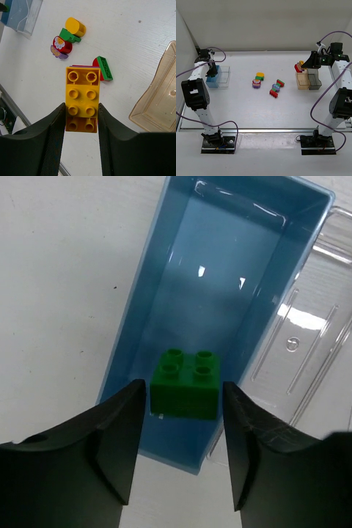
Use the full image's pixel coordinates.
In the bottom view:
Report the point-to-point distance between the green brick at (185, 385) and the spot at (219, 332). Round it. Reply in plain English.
The distance of the green brick at (185, 385) from the spot at (219, 332) is about 4 in.
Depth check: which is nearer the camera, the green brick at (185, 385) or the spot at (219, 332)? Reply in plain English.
Looking at the green brick at (185, 385) and the spot at (219, 332), the camera sits closer to the green brick at (185, 385).
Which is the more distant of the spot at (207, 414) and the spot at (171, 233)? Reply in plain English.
Of the spot at (207, 414) and the spot at (171, 233), the camera is farther from the spot at (171, 233).
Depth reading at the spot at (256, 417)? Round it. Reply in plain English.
The spot at (256, 417) has a depth from the camera of 4 in.
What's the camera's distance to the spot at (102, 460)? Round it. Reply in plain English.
The spot at (102, 460) lies at roughly 3 in from the camera.
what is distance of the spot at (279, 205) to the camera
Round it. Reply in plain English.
The spot at (279, 205) lies at roughly 7 in from the camera.
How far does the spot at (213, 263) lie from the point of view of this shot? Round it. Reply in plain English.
The z-distance from the camera to the spot at (213, 263) is 8 in.
